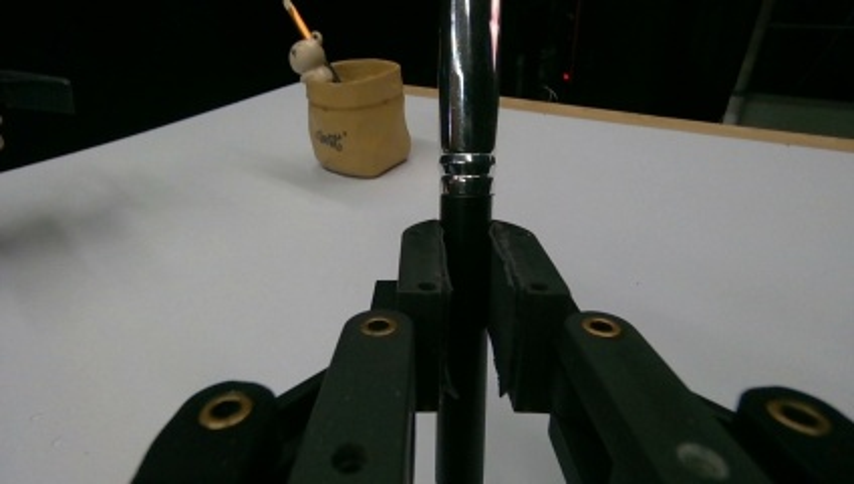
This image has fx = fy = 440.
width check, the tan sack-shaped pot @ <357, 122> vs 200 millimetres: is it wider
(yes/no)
no
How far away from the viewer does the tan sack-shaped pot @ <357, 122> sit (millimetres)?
327 millimetres
